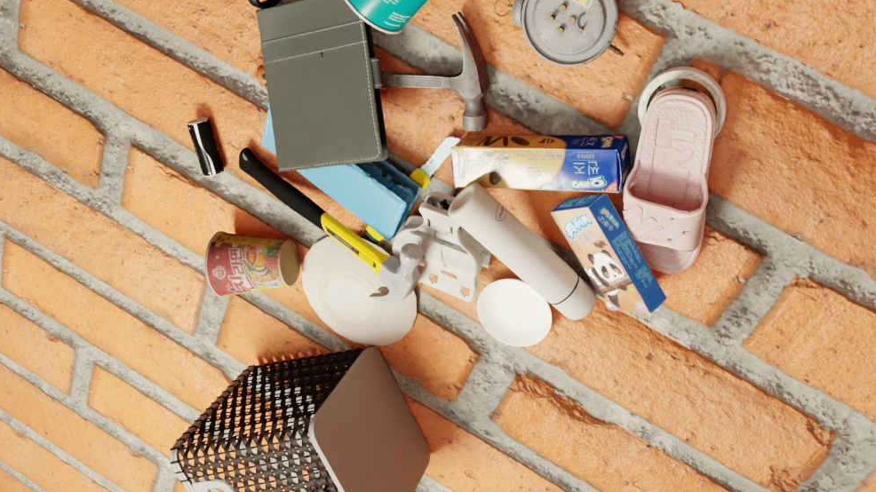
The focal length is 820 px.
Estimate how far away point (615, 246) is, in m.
0.965
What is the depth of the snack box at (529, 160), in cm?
97.4
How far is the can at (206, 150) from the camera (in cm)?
117.3
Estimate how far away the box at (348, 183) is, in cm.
109.2
